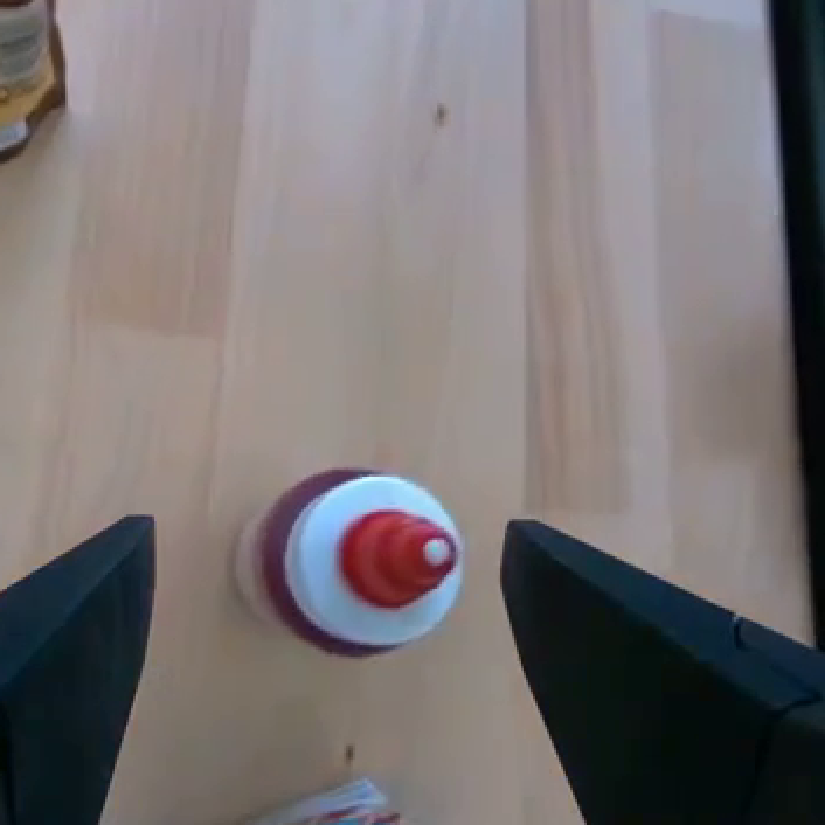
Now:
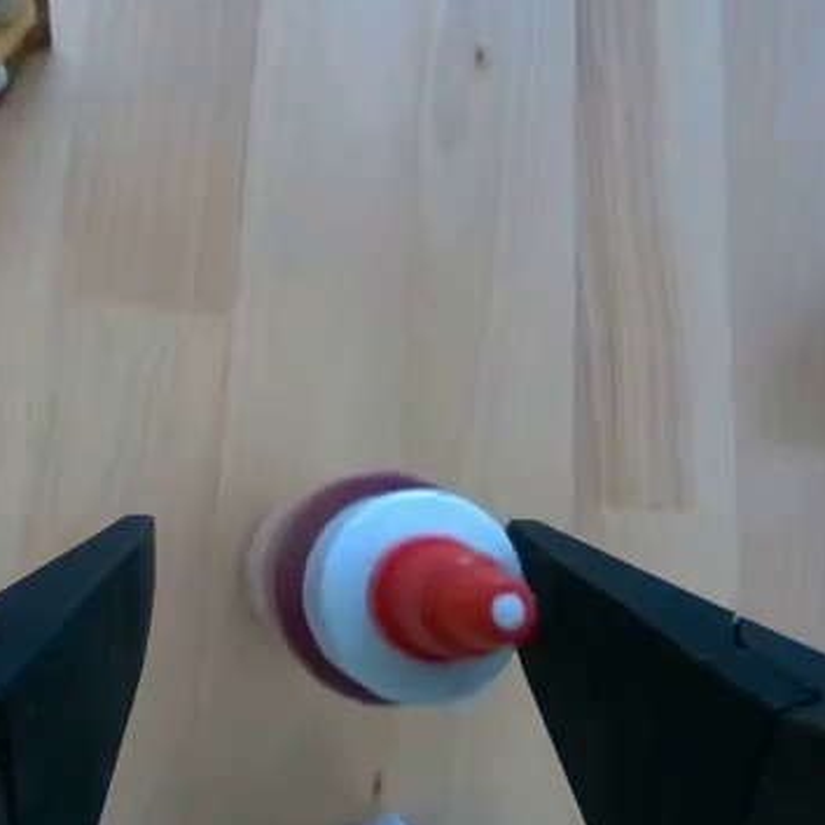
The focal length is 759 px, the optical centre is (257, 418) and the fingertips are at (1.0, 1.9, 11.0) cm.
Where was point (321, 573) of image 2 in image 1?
[299, 551]
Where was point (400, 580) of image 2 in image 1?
[364, 545]
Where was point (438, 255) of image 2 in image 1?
[405, 284]
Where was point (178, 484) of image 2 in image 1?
[176, 487]
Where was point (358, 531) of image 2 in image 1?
[329, 509]
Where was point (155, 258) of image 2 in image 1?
[155, 287]
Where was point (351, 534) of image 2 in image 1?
[323, 512]
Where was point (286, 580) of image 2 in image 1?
[271, 562]
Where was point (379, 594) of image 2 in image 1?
[346, 557]
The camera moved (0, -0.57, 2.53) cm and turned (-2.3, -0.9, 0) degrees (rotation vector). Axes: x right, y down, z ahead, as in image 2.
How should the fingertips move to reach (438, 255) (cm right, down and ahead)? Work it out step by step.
In image 1: (405, 284)
Lens distortion: small
Without the rotation = (405, 284) rotated by (2.3, 0.9, 0) degrees = (419, 252)
Parallax in x = 419 - 438 = -19 px
Pixels from centre = 419 - 257 = 162 px
Depth = (focal length * move right - pixels from centre * move ahead) / parallax = (759 * 0 - 162 * 2.53) / (-19) = (0 - 409.86) / (-19) = -409.86 / (-19) = 21.6 cm
Right of the camera = (x - centre x) * depth / focal length = (438 - 257) * 21.6 / 759 = 5.2 cm
Down from the camera = (y - centre y) * depth / focal length = (255 - 418) * 21.6 / 759 = -4.6 cm
Offset = (right, down, depth) - fingertips = (5.2, -4.6, 21.6) - (1.0, 1.9, 11.0) = (4.2, -6.5, 10.6) cm
Between the fingers? no
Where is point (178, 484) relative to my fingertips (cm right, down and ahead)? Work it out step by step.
In image 1: (176, 487)
Lens distortion: small
Without the rotation = (176, 487) rotated by (2.3, 0.9, 0) degrees = (188, 456)
Parallax in y = 456 - 484 = -28 px
Pixels from centre = 456 - 418 = 38 px
Depth = (focal length * move down - pixels from centre * move ahead) / parallax = (759 * (-0.57) - 38 * 2.53) / (-28) = (-432.63 - 96.14) / (-28) = -528.77 / (-28) = 18.9 cm
Right of the camera = (x - centre x) * depth / focal length = (178 - 257) * 18.9 / 759 = -2.0 cm
Down from the camera = (y - centre y) * depth / focal length = (484 - 418) * 18.9 / 759 = 1.6 cm
Offset = (right, down, depth) - fingertips = (-2.0, 1.6, 18.9) - (1.0, 1.9, 11.0) = (-3.0, -0.3, 7.9) cm
Between the fingers? no
